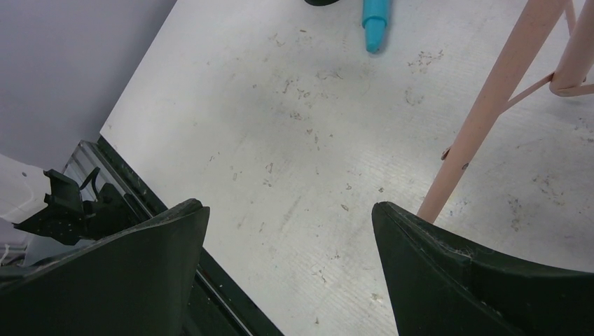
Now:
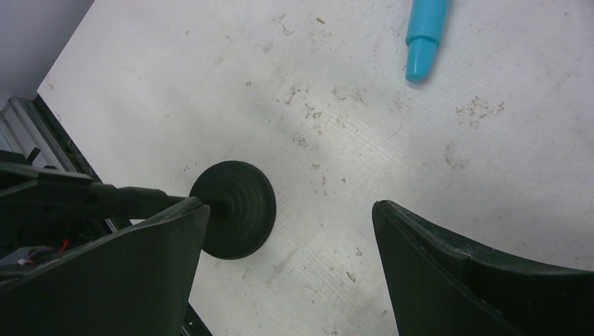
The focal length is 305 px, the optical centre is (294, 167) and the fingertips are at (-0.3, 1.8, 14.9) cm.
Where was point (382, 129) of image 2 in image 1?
[355, 92]
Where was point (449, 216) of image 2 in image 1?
[415, 141]
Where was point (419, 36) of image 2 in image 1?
[370, 17]
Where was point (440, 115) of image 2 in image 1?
[397, 70]
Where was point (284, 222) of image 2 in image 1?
[289, 178]
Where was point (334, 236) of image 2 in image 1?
[328, 180]
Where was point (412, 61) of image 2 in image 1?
[367, 36]
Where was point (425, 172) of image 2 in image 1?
[392, 113]
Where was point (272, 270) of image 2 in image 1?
[282, 219]
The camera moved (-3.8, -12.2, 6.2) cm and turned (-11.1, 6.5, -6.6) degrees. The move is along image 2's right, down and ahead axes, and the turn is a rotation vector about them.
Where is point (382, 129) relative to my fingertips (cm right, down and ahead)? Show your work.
In image 1: (355, 92)
Lens distortion: small
Corrected for the turn = (355, 92) rotated by (11.1, -6.5, 6.6) degrees = (335, 34)
Shift in y = 34 − 129 = -95 px
Pixels from centre = 34 − 167 = -133 px
Depth = (focal length × move down − pixels from centre × move ahead) ÷ shift = (305 × (-12.2) − (-133) × 6.2) ÷ (-95) = (-3721 − (-824.6)) ÷ (-95) = -2896.4 ÷ (-95) = 30.5 cm
Right of the camera = (x − centre x) × depth ÷ focal length = (382 − 294) × 30.5 ÷ 305 = 8.8 cm
Down from the camera = (y − centre y) × depth ÷ focal length = (129 − 167) × 30.5 ÷ 305 = -3.8 cm
From the fingertips = (right, down, depth) − fingertips = (8.8, -3.8, 30.5) − (-0.3, 1.8, 14.9) = (9.1, -5.6, 15.6) cm
If I closed now, would that point be between the fingertips? no
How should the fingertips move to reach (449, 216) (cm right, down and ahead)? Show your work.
In image 1: (415, 141)
Lens distortion: small
Corrected for the turn = (415, 141) rotated by (11.1, -6.5, 6.6) degrees = (385, 94)
Shift in y = 94 − 216 = -122 px
Pixels from centre = 94 − 167 = -73 px
Depth = (focal length × move down − pixels from centre × move ahead) ÷ shift = (305 × (-12.2) − (-73) × 6.2) ÷ (-122) = (-3721 − (-452.6)) ÷ (-122) = -3268.4 ÷ (-122) = 26.8 cm
Right of the camera = (x − centre x) × depth ÷ focal length = (449 − 294) × 26.8 ÷ 305 = 13.6 cm
Down from the camera = (y − centre y) × depth ÷ focal length = (216 − 167) × 26.8 ÷ 305 = 4.3 cm
From the fingertips = (right, down, depth) − fingertips = (13.6, 4.3, 26.8) − (-0.3, 1.8, 14.9) = (13.9, 2.5, 11.9) cm
If I closed now, would that point be between the fingertips? no
